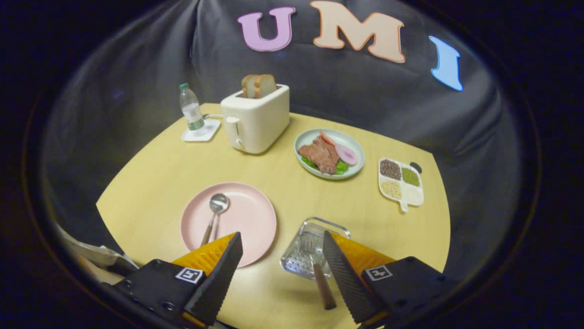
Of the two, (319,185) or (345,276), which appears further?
(319,185)

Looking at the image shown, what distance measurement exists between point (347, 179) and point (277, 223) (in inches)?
8.49

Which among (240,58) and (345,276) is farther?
(240,58)

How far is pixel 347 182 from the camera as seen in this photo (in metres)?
0.393

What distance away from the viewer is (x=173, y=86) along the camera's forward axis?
68.2cm

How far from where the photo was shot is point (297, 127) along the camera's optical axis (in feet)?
1.864

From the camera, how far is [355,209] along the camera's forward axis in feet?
1.102

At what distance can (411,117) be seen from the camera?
1.590ft

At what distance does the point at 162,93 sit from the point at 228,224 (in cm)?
98.3

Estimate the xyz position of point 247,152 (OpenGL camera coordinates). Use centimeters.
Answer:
(-13.1, 4.2, -46.3)

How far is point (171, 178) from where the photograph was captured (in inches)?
14.90

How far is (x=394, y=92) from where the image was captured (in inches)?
18.07

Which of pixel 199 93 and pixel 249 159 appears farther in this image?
pixel 199 93

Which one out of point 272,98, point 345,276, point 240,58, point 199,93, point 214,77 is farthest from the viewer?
point 199,93

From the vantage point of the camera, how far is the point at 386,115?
0.542m

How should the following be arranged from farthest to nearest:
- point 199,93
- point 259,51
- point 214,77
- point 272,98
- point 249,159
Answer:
point 199,93
point 214,77
point 259,51
point 249,159
point 272,98

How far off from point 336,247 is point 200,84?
1136 millimetres

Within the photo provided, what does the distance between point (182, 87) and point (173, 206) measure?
416 millimetres

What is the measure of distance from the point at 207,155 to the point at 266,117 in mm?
227

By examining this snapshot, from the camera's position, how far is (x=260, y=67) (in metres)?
0.600

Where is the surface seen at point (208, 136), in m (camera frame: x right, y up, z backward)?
(-0.294, 0.119, -0.511)

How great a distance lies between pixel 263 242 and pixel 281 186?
6.22 inches

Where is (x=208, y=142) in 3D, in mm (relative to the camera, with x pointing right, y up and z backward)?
(-280, 89, -494)
